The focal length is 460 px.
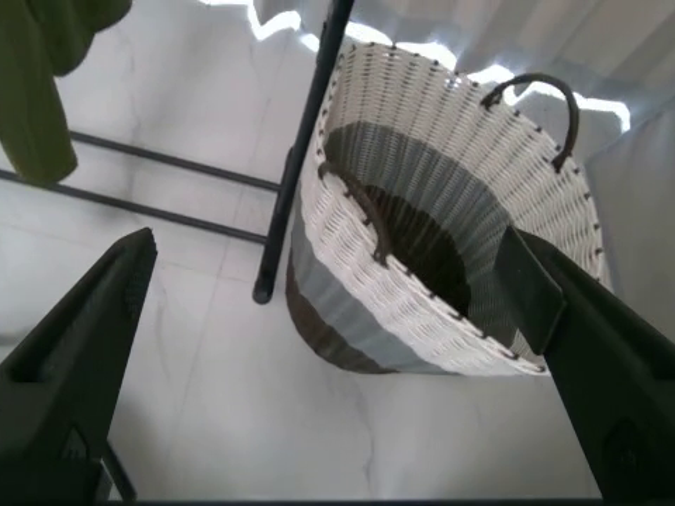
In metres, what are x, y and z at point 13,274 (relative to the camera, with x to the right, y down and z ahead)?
(-0.639, 0.043, 0.835)

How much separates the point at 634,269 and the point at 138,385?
3.919 feet

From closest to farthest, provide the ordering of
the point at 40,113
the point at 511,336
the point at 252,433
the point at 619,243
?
the point at 40,113 < the point at 511,336 < the point at 252,433 < the point at 619,243

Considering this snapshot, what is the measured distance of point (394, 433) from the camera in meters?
0.893

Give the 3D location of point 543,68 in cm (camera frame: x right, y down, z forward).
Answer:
(57.8, -52.3, 135.0)

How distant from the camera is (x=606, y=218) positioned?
133.3 centimetres

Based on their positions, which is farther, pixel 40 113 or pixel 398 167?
pixel 398 167

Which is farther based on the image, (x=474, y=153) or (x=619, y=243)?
(x=619, y=243)

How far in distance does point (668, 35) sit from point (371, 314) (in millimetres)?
1198

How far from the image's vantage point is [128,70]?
1113 mm

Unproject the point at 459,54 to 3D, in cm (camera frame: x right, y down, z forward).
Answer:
(34.4, -57.1, 134.8)

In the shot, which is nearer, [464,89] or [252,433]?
[464,89]

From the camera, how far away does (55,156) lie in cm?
60.3

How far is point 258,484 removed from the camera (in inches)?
31.32

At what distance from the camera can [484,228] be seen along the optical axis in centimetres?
82.7

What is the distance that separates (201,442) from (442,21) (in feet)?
4.005

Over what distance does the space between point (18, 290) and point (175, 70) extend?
0.664 metres

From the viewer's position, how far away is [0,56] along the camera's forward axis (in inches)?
17.87

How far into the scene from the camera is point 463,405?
952 millimetres

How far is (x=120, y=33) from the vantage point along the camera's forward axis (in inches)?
45.65

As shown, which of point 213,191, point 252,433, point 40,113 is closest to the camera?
point 40,113

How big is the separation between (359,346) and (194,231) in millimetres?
453

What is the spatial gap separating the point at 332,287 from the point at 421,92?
1.127 ft
